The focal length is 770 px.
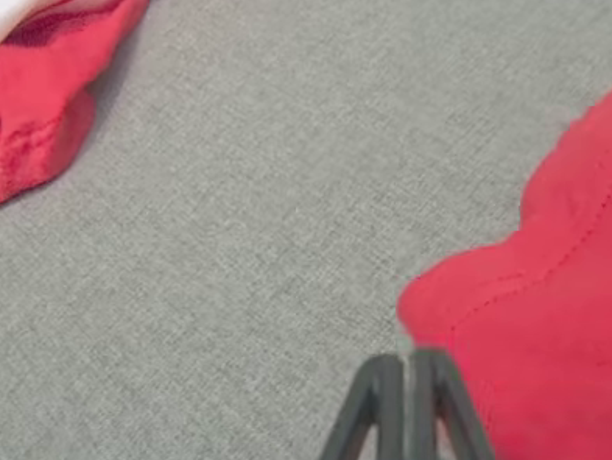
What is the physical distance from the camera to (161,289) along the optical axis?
241 millimetres

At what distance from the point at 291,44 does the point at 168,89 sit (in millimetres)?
50

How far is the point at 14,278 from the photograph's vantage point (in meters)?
0.276

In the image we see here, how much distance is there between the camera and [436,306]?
0.144 metres

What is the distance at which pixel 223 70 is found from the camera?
0.298m

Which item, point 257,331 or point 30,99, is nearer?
point 257,331

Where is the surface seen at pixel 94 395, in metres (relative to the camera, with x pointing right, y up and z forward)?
(-0.061, -0.048, 0.228)

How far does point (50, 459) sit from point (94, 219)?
3.42 inches

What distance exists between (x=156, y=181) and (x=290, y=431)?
11.7 centimetres

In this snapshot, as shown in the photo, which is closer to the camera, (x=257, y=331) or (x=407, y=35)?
(x=257, y=331)

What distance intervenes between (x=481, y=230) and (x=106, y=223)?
0.133 m

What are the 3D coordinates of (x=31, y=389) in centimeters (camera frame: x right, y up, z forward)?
(-8.3, -4.9, 24.1)

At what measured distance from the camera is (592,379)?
0.391 ft

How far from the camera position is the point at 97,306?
0.250 meters

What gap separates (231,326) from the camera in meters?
0.220

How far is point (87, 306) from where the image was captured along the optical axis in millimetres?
252

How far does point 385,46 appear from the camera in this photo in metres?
0.271

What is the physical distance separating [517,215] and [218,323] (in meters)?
0.089

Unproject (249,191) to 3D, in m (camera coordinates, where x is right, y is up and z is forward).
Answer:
(-0.018, 0.012, 0.251)
